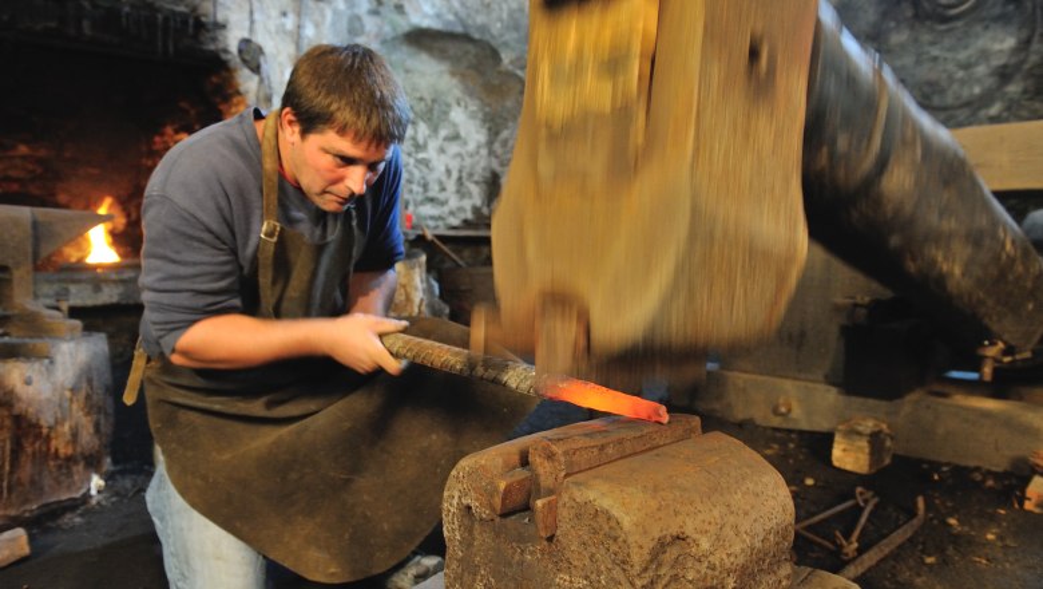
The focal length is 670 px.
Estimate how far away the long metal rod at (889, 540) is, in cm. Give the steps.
Edges: (847, 579), (926, 502)
Actual span ≈ 37.8 cm
Span in pixels = √((926 − 847)² + (579 − 502)²) = 110 px
Distance = focal length × actual span / span in pixels = 670 × 37.8 / 110 = 230.2 cm
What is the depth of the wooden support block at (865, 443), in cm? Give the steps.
Edges: (831, 447), (893, 447)
Actual span ≈ 28.7 cm
Span in pixels = 893 − 831 = 62 px
Distance = focal length × actual span / span in pixels = 670 × 28.7 / 62 = 310.1 cm
